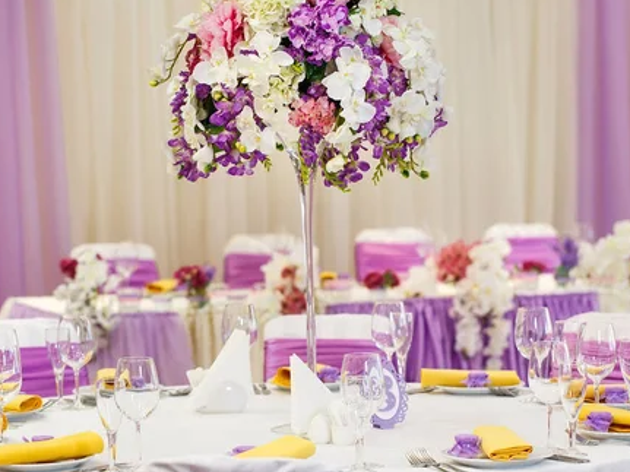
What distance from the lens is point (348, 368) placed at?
2.36 metres

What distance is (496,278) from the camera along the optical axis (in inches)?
211

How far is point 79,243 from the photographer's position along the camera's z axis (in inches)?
301

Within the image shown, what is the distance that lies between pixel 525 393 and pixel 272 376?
0.88 metres

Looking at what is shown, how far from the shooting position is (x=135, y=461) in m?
2.47

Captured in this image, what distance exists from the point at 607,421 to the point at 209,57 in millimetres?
1148

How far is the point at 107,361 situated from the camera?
17.6 feet

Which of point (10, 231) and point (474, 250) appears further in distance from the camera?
point (10, 231)

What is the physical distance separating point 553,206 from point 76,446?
6.57 meters

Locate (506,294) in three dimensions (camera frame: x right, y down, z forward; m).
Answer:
(0.79, 0.24, 5.34)

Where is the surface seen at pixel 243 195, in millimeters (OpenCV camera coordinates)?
(-450, -257, 8114)

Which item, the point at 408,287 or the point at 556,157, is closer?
the point at 408,287

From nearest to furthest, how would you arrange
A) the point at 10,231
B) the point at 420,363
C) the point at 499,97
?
the point at 420,363 < the point at 10,231 < the point at 499,97

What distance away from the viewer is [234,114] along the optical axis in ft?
9.17

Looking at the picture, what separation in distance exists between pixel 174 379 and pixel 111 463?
313 centimetres

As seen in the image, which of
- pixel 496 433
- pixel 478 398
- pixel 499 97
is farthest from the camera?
pixel 499 97

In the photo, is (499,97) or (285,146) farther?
(499,97)

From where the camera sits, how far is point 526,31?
872 cm

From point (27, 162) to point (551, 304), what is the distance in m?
3.01

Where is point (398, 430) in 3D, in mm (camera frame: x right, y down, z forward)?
(181, 422, 2813)

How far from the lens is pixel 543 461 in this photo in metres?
2.43

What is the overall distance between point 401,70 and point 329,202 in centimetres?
542

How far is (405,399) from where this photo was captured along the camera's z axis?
2877 mm
